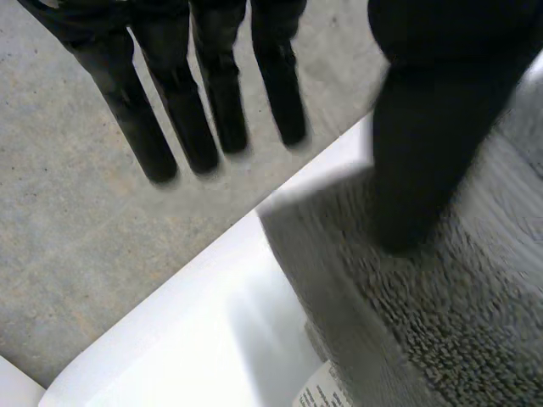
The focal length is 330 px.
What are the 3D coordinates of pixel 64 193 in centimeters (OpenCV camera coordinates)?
(-27.6, -1.7, 43.8)

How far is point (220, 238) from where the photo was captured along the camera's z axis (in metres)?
0.49

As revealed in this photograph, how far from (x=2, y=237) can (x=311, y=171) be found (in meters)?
0.42

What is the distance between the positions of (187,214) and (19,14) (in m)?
0.32

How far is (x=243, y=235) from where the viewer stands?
44.7 centimetres

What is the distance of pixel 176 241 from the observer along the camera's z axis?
0.49 m

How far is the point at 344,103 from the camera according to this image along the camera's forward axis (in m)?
0.54

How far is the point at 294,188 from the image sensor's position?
0.48 metres

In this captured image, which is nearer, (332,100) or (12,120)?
(12,120)

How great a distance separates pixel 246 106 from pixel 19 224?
0.34m

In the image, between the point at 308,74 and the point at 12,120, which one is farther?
the point at 308,74

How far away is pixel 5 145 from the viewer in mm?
412

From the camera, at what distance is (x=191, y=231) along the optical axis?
1.621 feet

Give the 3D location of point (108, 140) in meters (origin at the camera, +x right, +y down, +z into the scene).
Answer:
(-0.221, -0.089, 0.445)

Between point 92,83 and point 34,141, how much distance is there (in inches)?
4.10

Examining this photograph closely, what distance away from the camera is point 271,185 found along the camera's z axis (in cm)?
52.2

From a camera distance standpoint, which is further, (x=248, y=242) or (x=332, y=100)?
(x=332, y=100)

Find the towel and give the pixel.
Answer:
[442, 322]

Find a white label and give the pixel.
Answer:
[327,394]
